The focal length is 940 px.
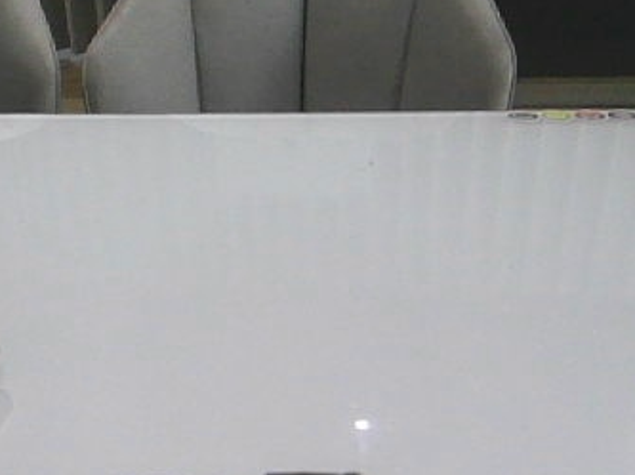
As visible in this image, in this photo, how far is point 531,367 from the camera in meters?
0.489

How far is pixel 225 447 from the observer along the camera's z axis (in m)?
0.420

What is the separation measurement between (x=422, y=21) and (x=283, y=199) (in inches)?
19.09

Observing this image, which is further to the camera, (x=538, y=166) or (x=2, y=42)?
(x=2, y=42)

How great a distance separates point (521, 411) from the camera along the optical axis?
1.487 ft

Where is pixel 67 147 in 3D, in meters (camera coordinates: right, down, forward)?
(-0.215, -0.078, 0.798)

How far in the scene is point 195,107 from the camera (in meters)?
1.155

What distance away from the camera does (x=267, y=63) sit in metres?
1.170

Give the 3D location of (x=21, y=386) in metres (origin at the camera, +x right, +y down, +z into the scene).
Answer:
(-0.149, 0.075, 0.461)

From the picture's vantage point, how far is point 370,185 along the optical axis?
0.715m

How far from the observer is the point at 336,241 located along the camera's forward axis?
2.053ft

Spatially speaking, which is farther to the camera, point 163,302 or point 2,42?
point 2,42

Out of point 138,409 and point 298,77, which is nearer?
point 138,409

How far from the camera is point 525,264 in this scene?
23.47 inches

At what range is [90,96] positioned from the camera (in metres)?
1.085

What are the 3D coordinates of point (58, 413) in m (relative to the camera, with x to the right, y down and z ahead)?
(-0.125, 0.084, 0.439)

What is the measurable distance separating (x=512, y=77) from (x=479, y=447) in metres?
0.670

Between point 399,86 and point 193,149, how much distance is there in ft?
1.339

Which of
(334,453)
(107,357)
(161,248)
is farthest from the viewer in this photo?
(161,248)

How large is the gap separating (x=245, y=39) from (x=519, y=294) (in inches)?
27.14

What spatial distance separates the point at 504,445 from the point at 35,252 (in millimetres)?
333

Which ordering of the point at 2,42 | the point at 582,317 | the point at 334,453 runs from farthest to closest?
1. the point at 2,42
2. the point at 582,317
3. the point at 334,453

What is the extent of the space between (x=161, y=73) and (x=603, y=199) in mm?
603
